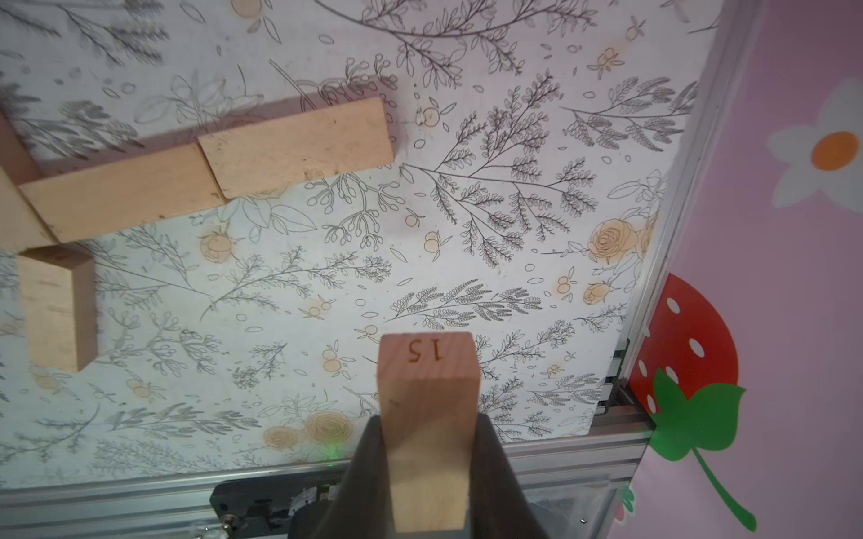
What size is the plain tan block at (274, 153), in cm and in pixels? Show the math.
True size ≈ 8.9 cm
Opposite edges: (211, 167), (386, 129)
Size in pixels = √((386 − 211)² + (167 − 129)²) = 179 px
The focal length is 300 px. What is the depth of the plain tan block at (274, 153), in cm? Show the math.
Distance = focal length × true size / size in pixels = 300 × 8.9 / 179 = 14.9 cm
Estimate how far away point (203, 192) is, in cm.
15.5
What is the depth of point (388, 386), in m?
0.074
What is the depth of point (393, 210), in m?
0.183
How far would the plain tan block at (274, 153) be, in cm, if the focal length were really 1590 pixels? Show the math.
Distance = focal length × true size / size in pixels = 1590 × 8.9 / 179 = 79.1 cm
